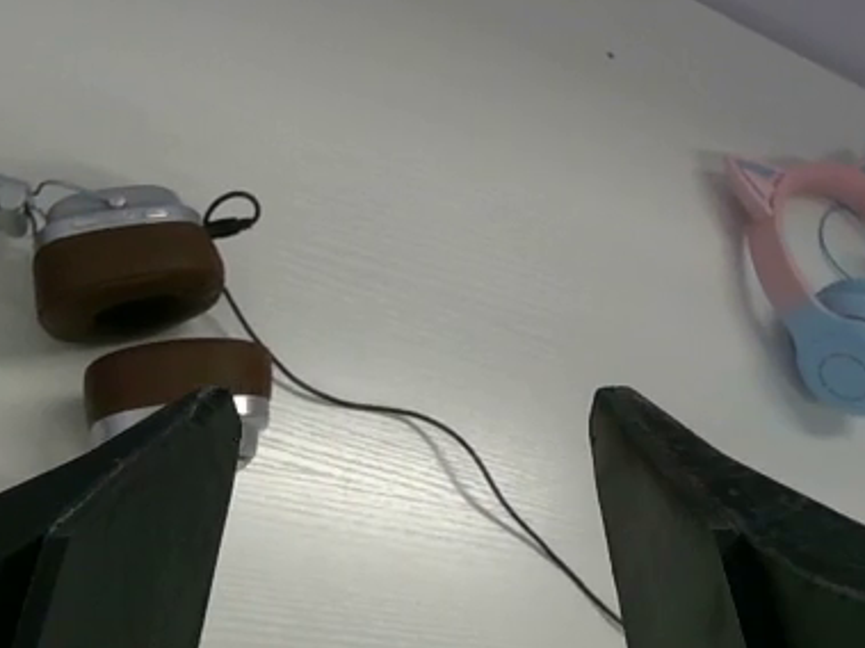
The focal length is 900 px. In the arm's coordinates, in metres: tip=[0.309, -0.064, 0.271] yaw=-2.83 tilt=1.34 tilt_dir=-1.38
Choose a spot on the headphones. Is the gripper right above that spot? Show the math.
Headphones: at (124, 281)
Where the gripper would land: (145, 581)
Gap right in the picture ≈ -0.031 m
Gap up in the picture ≈ 0.099 m
Picture right, in the arm's axes = (cos(yaw), sin(yaw)) = (cos(-2.83), sin(-2.83)) = (-0.952, -0.307)
Picture up, in the arm's axes = (-sin(yaw), cos(yaw)) = (0.307, -0.952)
Move = gap right × picture right + gap up × picture up = -0.031 × (-0.952, -0.307) + 0.099 × (0.307, -0.952) = (0.060, -0.085) m
New position = tip + move = (0.309, -0.064) + (0.060, -0.085) = (0.369, -0.149) m
Length of the move = √(0.060² + (-0.085)²) = 0.104 m
Lined up (within 0.02 m)? 0.104 ≥ 0.02, so no
